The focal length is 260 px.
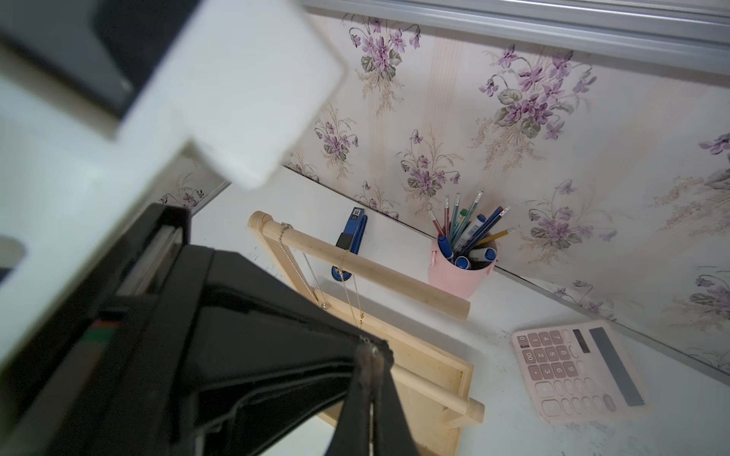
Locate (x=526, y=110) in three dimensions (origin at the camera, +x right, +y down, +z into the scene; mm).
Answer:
(206, -139, 331)

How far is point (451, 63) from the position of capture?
34.1 cm

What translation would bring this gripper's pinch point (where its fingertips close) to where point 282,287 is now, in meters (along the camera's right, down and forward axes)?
(-0.033, -0.029, 0.004)

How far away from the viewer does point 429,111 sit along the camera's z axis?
1.313 ft

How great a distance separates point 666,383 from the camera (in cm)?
39.0

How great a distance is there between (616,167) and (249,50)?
0.435 meters

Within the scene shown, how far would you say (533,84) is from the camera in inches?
12.15

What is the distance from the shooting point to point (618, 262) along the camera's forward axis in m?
0.395

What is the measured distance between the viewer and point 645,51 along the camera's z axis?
0.692ft

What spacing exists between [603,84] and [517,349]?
0.359m

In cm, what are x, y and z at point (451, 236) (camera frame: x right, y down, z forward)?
(14.5, 1.7, 44.1)

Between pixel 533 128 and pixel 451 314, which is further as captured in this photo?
pixel 533 128

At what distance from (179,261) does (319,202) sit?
0.547 metres

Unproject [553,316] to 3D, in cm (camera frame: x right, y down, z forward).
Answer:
(32.9, 14.9, 45.3)

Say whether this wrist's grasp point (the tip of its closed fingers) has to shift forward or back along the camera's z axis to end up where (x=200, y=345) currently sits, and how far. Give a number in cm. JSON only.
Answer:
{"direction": "back", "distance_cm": 2.8}

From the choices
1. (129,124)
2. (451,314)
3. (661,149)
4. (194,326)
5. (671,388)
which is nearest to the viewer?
(129,124)

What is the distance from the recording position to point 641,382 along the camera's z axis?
1.172 feet

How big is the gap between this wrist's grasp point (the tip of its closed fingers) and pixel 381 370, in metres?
0.012

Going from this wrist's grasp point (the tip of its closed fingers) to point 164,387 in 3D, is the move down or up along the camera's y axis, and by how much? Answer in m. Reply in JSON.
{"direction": "up", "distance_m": 0.018}

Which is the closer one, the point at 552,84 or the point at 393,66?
the point at 552,84

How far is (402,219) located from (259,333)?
53.6cm

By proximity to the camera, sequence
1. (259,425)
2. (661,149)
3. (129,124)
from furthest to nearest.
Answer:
(661,149)
(259,425)
(129,124)

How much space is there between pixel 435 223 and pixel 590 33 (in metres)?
0.256

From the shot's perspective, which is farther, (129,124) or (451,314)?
(451,314)

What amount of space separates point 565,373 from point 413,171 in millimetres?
385

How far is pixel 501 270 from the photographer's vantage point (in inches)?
20.59

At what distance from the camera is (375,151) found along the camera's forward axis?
1.683ft
